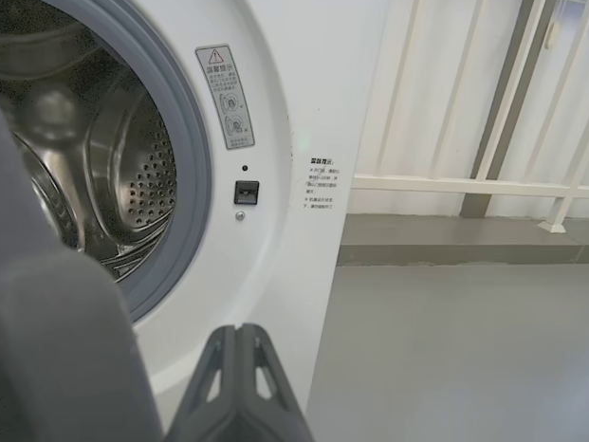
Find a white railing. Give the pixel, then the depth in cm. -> x=555, y=182, 163 cm
